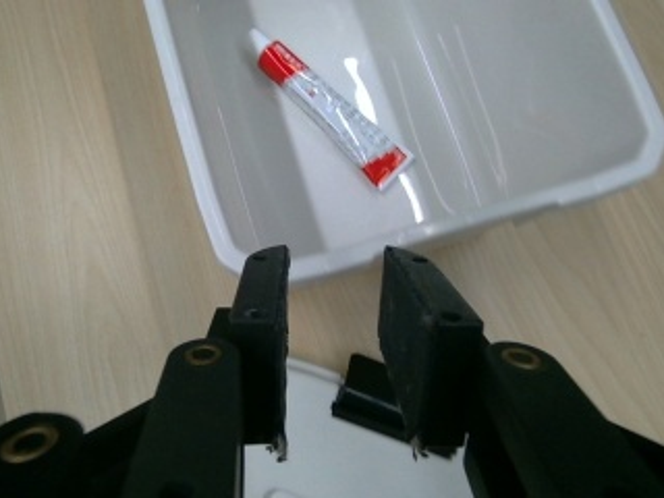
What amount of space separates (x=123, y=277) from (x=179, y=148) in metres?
0.092

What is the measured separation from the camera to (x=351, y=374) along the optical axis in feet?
0.825

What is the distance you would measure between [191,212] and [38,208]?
100 millimetres

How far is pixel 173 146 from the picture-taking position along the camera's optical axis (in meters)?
0.294

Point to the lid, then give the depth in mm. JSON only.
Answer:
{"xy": [318, 457], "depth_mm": 241}

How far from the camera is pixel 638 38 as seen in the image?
13.91 inches

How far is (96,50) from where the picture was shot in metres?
0.301

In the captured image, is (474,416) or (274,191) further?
(274,191)

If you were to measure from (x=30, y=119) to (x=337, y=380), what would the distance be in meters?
0.267

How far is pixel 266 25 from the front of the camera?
1.042ft

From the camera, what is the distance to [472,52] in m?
0.305

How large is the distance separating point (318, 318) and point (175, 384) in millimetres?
223

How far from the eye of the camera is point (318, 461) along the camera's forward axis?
0.790ft

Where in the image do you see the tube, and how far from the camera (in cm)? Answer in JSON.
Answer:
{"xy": [328, 106], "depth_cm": 30.3}

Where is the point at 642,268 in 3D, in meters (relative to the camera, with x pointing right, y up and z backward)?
(0.204, -0.013, -0.317)

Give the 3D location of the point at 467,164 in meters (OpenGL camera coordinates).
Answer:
(0.090, 0.056, -0.312)

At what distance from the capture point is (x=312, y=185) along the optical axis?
11.72 inches

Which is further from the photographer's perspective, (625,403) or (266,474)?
(625,403)

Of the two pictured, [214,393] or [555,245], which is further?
[555,245]
